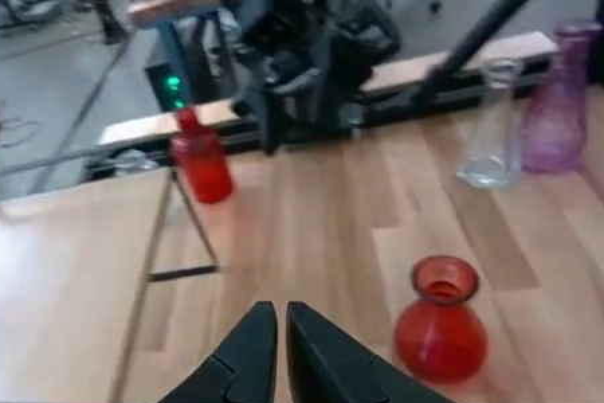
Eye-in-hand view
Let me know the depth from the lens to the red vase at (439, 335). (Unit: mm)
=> Somewhere near 312 mm.
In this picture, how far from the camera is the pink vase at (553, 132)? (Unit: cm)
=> The depth is 45.3 cm.
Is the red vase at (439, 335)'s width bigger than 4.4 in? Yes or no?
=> no
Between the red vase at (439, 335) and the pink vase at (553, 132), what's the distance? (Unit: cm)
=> Somewhere around 29.6 cm.
